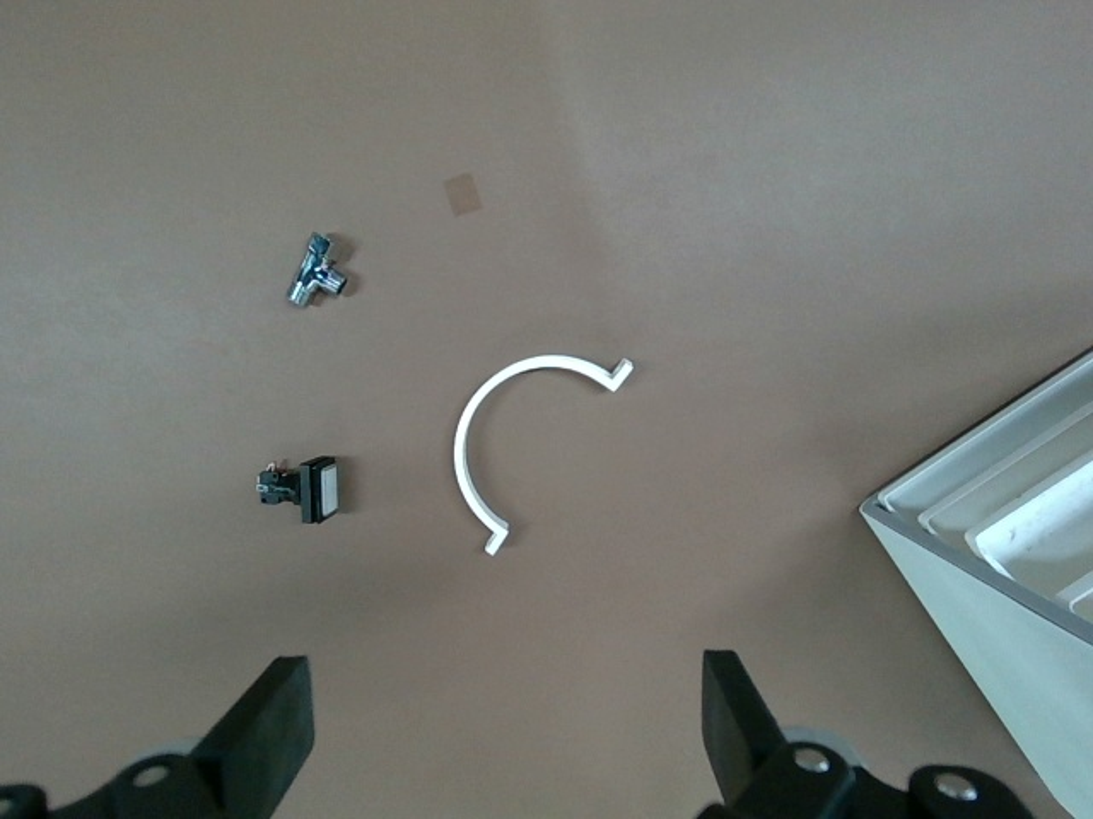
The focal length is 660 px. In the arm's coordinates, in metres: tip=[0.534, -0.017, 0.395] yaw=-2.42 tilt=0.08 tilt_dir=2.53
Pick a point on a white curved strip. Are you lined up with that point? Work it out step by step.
White curved strip: pixel (612, 379)
Where the gripper would land: (530, 412)
Offset right in the picture ≈ 0.068 m
Offset up in the picture ≈ 0.028 m
Picture right, in the arm's axes = (cos(yaw), sin(yaw)) = (cos(-2.42), sin(-2.42)) = (-0.751, -0.661)
Picture up, in the arm's axes = (-sin(yaw), cos(yaw)) = (0.661, -0.751)
Move = offset right × picture right + offset up × picture up = 0.068 × (-0.751, -0.661) + 0.028 × (0.661, -0.751) = (-0.033, -0.066) m
New position = tip + move = (0.534, -0.017) + (-0.033, -0.066) = (0.501, -0.083) m
Distance to move = √((-0.033)² + (-0.066)²) = 0.074 m
Lined up (within 0.02 m)? 0.074 ≥ 0.02, so no
